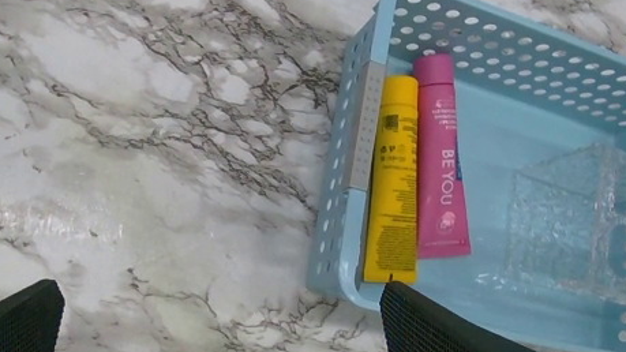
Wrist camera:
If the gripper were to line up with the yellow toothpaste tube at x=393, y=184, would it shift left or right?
Easy: right.
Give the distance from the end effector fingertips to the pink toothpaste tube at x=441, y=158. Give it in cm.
About 29 cm straight-line.
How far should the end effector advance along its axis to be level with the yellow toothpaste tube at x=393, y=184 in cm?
Something like 18 cm.
